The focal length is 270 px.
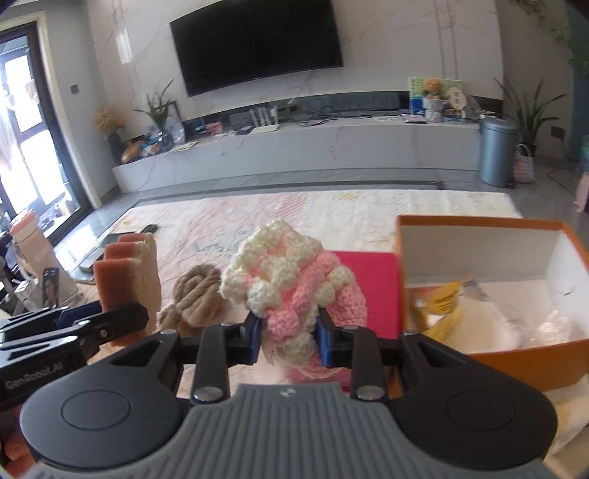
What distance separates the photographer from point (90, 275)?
567 mm

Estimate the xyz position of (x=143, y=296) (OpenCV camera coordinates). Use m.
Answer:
(-0.092, 0.030, 0.152)

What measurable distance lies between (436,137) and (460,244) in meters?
1.49

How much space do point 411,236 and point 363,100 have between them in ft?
5.58

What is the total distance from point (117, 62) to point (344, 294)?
289.3cm

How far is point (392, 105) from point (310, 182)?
82.2cm

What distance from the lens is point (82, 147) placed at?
196.8cm

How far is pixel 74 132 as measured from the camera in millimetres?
1850

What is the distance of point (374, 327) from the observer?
21.9 cm

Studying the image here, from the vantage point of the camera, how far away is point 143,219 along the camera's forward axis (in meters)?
0.77

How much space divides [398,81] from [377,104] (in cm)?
22.8

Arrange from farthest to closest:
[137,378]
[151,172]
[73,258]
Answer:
[151,172]
[73,258]
[137,378]

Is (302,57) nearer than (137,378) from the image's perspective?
No

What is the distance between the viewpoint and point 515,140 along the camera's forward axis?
1116 millimetres

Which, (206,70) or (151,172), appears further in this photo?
(151,172)

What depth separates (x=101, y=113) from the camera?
1.89 m

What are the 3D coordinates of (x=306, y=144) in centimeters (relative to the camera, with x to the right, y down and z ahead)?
(9.9, -68.8, 172.8)

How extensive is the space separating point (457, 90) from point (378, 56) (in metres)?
0.58

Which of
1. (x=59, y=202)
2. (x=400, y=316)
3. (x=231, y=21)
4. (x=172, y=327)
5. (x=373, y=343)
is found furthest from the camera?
(x=59, y=202)

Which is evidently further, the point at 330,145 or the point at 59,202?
the point at 59,202

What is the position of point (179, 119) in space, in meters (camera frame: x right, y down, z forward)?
(-0.956, -1.103, 2.024)

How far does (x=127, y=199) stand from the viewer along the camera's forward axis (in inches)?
87.31

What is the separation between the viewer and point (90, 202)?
2.24 meters
